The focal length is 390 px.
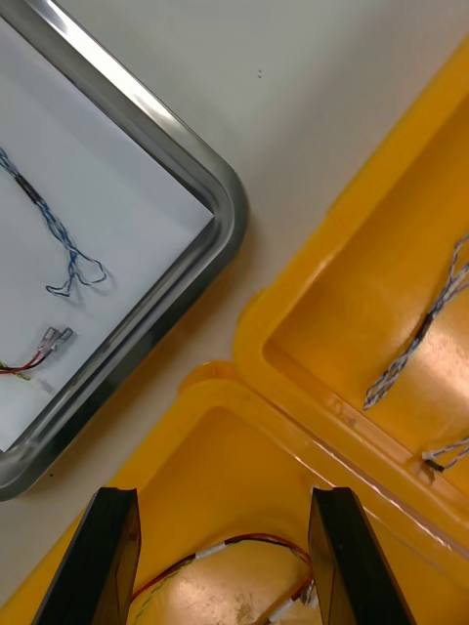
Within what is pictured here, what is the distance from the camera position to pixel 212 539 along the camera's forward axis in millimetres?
277

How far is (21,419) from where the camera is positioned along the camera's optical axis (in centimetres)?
25.8

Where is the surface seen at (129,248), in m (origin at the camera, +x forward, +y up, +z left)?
(0.247, 0.041, 0.062)

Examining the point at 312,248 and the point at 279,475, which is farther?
the point at 279,475

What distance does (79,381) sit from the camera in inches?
9.95

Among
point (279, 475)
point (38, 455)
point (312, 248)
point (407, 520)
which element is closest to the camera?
point (312, 248)

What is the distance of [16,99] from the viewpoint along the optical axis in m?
0.231

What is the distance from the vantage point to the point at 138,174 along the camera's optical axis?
24.0 cm

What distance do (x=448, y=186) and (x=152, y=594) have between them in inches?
13.95

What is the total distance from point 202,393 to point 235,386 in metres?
0.017

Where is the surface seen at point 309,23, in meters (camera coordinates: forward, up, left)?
(0.237, 0.179, -0.052)

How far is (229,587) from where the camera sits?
0.926 ft

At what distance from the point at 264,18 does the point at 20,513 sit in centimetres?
36.7

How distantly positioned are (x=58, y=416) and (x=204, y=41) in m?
0.253

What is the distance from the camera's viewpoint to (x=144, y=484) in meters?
0.201

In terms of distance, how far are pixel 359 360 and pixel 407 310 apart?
0.048 metres

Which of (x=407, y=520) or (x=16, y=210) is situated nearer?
(x=407, y=520)

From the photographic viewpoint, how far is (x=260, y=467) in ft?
0.890

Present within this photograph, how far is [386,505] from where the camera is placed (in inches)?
8.22

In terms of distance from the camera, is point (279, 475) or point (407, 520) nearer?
point (407, 520)

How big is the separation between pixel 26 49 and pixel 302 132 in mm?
174

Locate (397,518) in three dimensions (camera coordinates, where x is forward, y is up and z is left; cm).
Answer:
(21.0, -11.3, -9.4)

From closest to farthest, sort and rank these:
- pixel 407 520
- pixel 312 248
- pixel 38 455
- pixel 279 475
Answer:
pixel 312 248 < pixel 407 520 < pixel 38 455 < pixel 279 475
